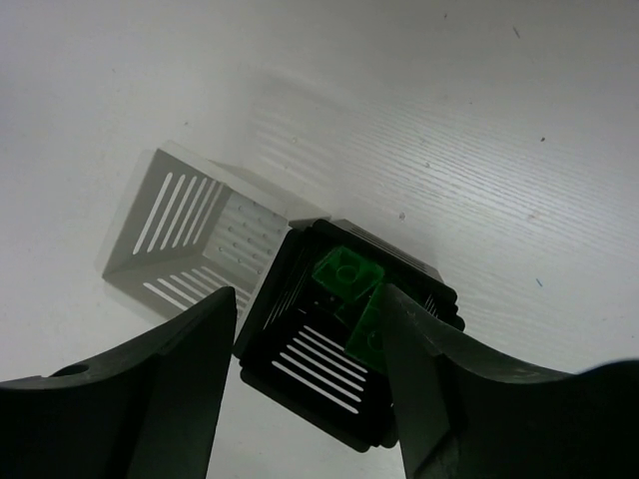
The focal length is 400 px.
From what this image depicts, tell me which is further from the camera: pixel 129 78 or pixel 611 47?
pixel 129 78

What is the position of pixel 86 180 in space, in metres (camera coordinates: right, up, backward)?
(-0.191, 0.051, -0.318)

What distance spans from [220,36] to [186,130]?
0.237 ft

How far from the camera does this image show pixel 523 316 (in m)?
0.258

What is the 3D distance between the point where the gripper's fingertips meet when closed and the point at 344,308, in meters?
0.109

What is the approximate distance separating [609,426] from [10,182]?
0.423 m

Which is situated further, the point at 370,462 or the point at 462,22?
the point at 370,462

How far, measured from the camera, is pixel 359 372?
0.750 feet

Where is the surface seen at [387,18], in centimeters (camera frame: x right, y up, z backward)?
(4.4, 14.9, -26.0)

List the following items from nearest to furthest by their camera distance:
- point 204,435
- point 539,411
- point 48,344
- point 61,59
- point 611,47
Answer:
point 539,411 < point 204,435 < point 611,47 < point 61,59 < point 48,344

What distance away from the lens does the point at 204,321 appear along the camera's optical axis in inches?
4.27

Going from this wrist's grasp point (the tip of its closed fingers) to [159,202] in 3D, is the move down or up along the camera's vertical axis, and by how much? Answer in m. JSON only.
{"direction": "up", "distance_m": 0.041}

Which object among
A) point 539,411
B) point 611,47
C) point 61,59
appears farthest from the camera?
point 61,59

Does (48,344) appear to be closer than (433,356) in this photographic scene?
No

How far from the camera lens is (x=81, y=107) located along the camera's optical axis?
0.314 metres

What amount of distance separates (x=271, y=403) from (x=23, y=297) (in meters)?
0.238

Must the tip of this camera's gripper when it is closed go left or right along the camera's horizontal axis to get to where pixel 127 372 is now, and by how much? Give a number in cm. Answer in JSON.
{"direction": "left", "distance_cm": 3.0}

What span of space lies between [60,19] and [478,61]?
0.321 meters

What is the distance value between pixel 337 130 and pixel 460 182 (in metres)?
0.090

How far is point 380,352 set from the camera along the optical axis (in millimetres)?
232

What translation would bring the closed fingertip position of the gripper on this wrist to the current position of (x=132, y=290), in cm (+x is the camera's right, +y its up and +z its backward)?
(-9.2, -0.6, -5.2)

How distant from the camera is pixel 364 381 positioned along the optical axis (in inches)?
8.72

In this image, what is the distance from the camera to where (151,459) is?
0.248 ft

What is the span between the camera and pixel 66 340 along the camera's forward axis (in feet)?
1.097

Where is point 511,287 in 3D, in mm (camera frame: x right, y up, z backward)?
(125, -30, -258)

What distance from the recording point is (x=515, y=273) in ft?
0.842

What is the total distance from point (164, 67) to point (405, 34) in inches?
7.04
